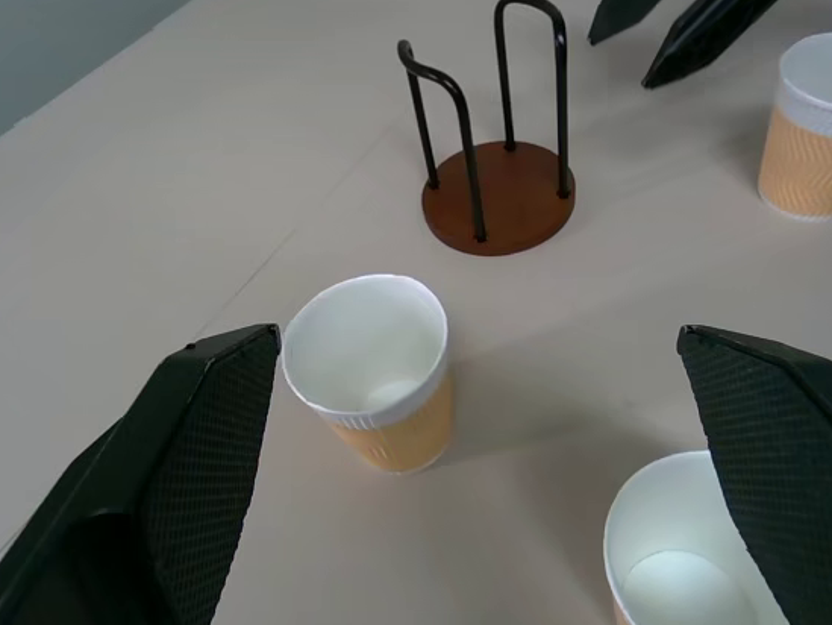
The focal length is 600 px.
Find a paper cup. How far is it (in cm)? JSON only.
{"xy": [364, 352], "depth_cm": 30.2}
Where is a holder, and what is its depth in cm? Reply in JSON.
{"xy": [526, 204], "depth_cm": 40.0}
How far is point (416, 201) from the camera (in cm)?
43.6
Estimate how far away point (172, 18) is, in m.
0.749
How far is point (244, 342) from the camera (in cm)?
9.0
